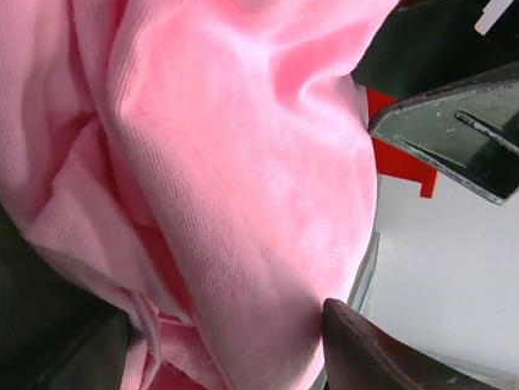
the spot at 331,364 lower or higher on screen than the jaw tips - lower
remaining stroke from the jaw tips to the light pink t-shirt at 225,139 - 1.5 centimetres
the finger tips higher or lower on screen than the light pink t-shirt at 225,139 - lower
